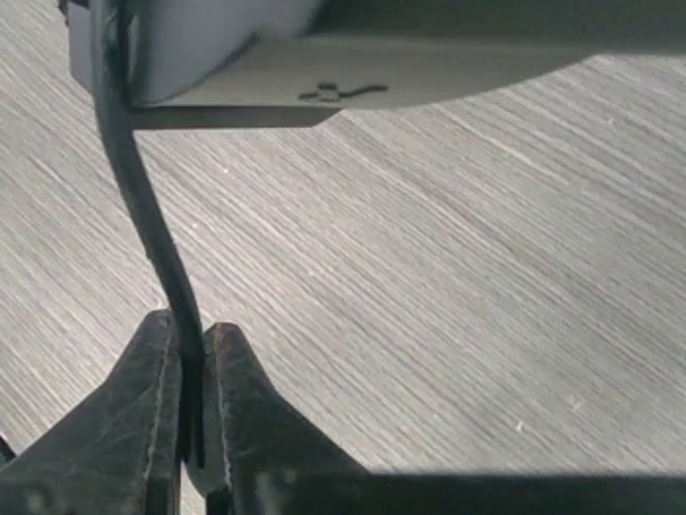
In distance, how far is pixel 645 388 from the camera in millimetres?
343

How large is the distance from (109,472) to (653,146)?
319mm

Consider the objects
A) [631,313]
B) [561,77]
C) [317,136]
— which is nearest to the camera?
[631,313]

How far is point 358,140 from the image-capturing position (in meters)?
0.393

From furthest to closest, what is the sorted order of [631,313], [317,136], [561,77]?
[317,136], [561,77], [631,313]

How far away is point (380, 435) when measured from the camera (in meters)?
0.367

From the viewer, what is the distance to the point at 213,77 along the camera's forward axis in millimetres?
65

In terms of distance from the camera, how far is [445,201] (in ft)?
1.235

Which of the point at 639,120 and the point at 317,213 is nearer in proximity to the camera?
the point at 639,120

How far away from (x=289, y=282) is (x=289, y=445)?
11.83 inches

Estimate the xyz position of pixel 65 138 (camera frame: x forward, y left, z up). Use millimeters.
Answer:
(440, 149, 64)

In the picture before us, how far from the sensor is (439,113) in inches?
15.11

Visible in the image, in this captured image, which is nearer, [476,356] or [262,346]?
[476,356]

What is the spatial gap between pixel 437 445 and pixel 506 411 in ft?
0.101

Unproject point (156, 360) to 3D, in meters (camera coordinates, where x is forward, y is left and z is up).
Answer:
(0.117, 0.026, -0.014)

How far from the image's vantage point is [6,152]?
450 millimetres

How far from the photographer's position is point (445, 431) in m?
0.360

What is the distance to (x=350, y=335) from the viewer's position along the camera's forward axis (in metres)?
0.378

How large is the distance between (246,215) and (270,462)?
32.3 centimetres

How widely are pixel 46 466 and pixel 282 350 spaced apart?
12.10 inches

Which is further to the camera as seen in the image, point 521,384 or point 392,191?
point 392,191

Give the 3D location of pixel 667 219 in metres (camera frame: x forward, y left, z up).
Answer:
(0.351, -0.123, 0.015)

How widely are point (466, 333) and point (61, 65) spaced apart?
0.259 m
